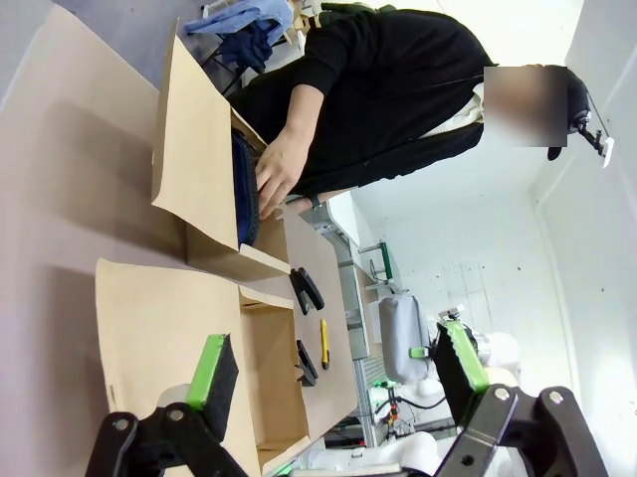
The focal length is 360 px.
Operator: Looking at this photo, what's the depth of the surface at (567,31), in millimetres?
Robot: Maybe 2025 millimetres.
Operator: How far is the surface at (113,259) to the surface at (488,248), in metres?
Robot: It's about 3.818 metres.
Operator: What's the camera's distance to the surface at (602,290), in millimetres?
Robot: Depth: 2541 millimetres.
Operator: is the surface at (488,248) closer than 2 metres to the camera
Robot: nope
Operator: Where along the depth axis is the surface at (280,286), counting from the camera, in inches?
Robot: Close to 30.9 inches.
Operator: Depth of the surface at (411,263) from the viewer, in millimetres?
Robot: The surface at (411,263) sits about 3758 millimetres away.
